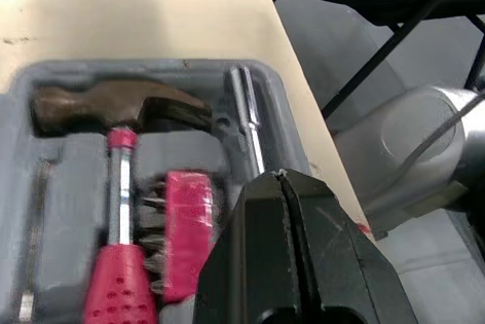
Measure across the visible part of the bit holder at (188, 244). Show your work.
Physical size ≈ 4.4 cm
Opposite edges: (186, 298), (192, 172)
Size in pixels = √((192 − 186)² + (298 − 172)²) = 126 px
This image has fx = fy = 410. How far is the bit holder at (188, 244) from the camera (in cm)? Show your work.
Depth = focal length × physical size ÷ size in pixels = 410 × 4.4 ÷ 126 = 14.3 cm
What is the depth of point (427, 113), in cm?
29.6
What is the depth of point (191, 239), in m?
0.131
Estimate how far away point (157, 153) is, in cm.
15.3
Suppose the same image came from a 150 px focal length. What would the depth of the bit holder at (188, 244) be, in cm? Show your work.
Depth = focal length × physical size ÷ size in pixels = 150 × 4.4 ÷ 126 = 5.2 cm
